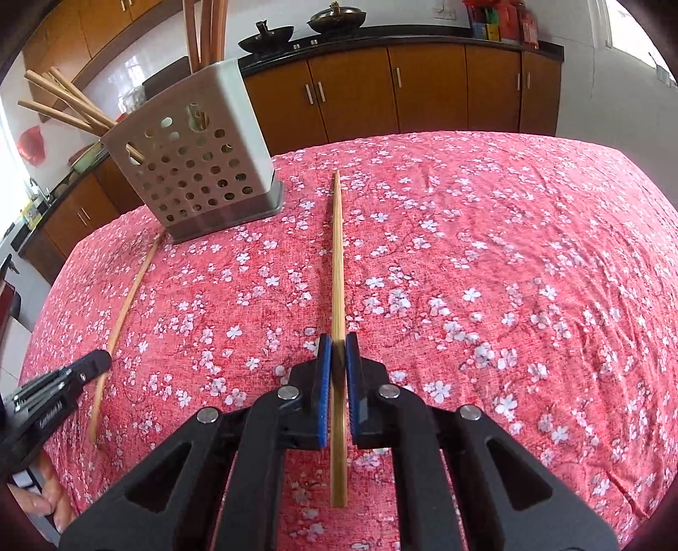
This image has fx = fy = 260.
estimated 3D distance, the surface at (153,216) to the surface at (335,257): 12.1 in
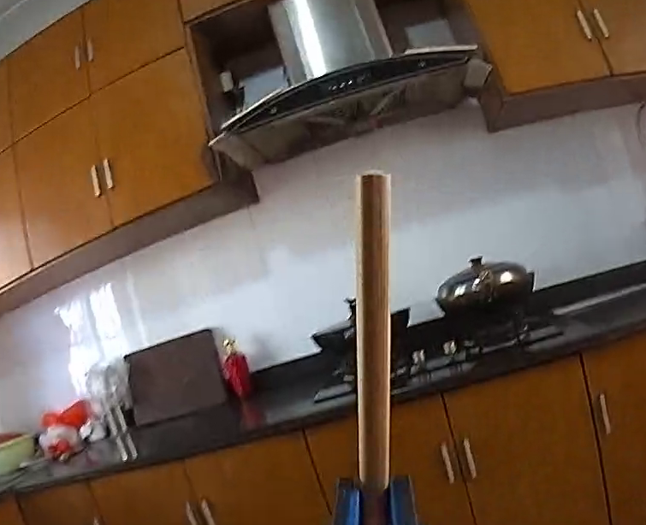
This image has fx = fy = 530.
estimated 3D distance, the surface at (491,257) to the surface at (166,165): 45.9 in
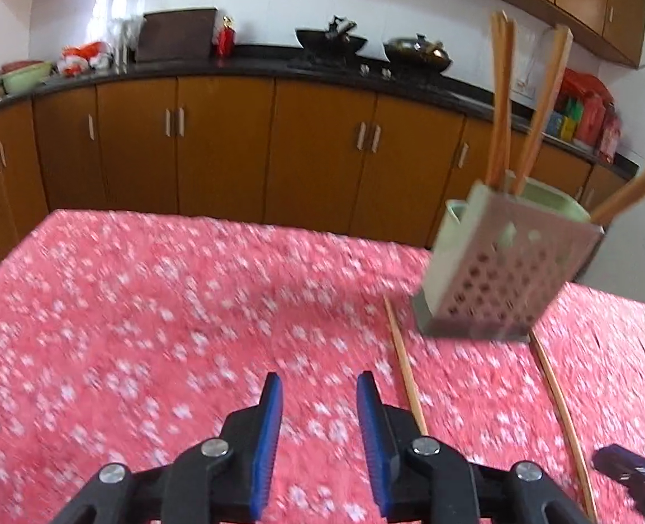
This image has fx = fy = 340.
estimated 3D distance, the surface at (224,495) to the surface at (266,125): 52.4 in
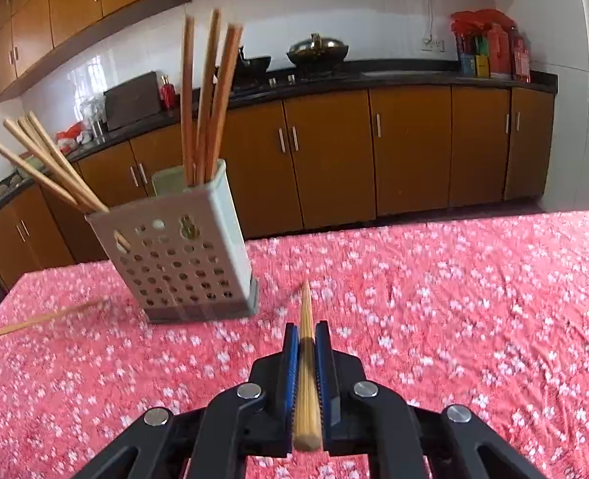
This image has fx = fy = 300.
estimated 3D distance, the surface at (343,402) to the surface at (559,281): 13.4 in
